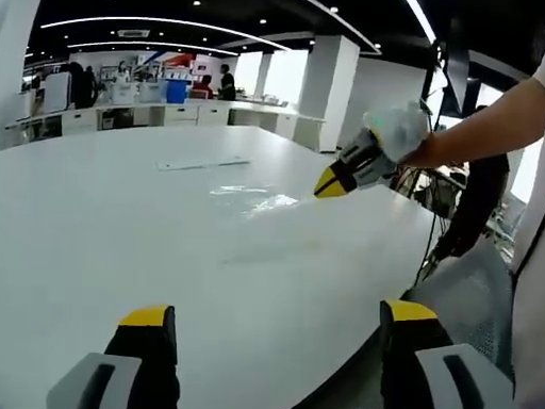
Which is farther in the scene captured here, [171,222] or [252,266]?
[171,222]

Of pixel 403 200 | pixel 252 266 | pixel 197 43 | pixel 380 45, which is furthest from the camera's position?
pixel 197 43

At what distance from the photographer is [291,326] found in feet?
0.776

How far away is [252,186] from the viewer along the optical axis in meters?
0.554

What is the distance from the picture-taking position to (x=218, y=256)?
1.048 feet

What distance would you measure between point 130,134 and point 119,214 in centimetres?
64.4

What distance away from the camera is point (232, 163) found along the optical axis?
26.68 inches

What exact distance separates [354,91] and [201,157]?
4.919 m

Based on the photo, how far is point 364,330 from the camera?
241 millimetres

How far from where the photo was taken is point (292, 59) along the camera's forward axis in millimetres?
4983

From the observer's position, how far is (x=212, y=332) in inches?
8.22

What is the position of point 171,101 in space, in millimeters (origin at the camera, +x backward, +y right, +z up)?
(-2184, -1140, 1154)

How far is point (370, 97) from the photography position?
4.205 m

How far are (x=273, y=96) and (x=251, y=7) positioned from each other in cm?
231.8

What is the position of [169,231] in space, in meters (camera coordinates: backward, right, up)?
(-0.341, -0.168, -0.044)

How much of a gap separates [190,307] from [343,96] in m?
4.611

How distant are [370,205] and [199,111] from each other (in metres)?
2.313

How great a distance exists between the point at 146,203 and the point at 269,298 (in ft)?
0.973

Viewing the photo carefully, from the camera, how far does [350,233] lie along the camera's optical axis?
44.8 cm

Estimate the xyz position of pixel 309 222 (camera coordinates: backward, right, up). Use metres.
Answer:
(-0.460, 0.075, -0.036)

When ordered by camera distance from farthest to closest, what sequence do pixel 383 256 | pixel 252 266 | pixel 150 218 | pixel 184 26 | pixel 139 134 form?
1. pixel 184 26
2. pixel 139 134
3. pixel 383 256
4. pixel 150 218
5. pixel 252 266

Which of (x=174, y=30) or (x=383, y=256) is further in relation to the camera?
(x=174, y=30)

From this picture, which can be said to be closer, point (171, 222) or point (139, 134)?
point (171, 222)
